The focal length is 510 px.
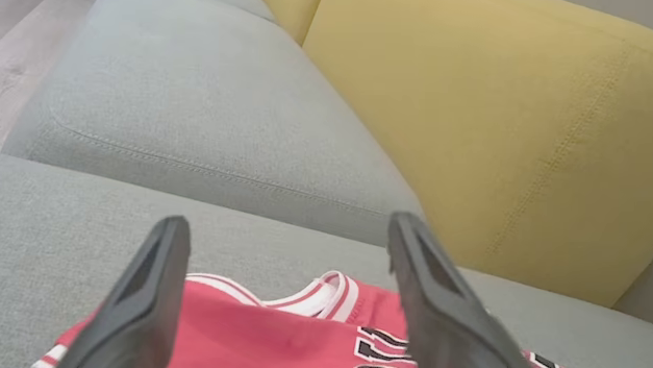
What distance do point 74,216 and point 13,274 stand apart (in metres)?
0.08

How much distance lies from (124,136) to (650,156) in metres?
0.65

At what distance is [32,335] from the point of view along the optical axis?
0.786ft

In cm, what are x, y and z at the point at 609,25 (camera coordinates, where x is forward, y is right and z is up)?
(69.5, 37.2, 20.9)

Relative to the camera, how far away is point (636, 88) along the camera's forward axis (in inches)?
25.19

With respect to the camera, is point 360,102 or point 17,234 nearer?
point 17,234

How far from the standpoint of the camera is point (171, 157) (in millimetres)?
569

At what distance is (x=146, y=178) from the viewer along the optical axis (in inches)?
21.73

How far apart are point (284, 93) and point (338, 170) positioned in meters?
0.22

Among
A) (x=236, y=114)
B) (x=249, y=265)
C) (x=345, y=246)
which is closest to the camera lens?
(x=249, y=265)

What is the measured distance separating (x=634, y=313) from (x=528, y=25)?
476mm

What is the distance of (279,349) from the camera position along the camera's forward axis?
0.26m

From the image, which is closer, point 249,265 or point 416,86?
point 249,265

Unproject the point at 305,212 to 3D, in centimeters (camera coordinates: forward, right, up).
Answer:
(63.7, -2.7, -3.5)

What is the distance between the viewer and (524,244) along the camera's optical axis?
712 millimetres

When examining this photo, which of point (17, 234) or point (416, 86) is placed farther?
point (416, 86)

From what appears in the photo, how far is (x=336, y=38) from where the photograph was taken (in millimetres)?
1369

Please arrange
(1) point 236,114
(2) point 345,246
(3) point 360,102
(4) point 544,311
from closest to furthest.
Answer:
(2) point 345,246 → (4) point 544,311 → (1) point 236,114 → (3) point 360,102

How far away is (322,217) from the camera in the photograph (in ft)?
2.12

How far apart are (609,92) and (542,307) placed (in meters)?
0.29

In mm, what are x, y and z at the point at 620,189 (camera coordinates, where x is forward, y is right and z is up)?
(691, 382, -7)

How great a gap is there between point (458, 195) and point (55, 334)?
62.8 centimetres

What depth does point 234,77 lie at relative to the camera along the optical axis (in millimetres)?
804
